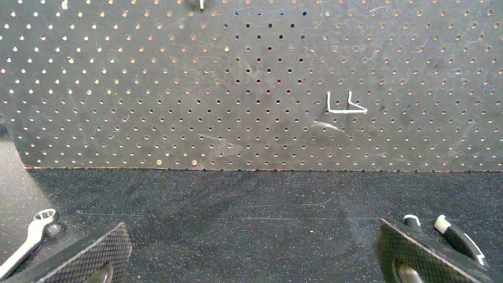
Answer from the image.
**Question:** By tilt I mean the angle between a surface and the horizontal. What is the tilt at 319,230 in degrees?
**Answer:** about 0°

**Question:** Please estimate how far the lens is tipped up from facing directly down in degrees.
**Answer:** about 59°

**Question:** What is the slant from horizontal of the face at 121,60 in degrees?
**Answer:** about 83°

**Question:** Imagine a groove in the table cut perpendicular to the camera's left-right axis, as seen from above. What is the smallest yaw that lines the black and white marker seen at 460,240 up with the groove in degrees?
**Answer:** about 9°

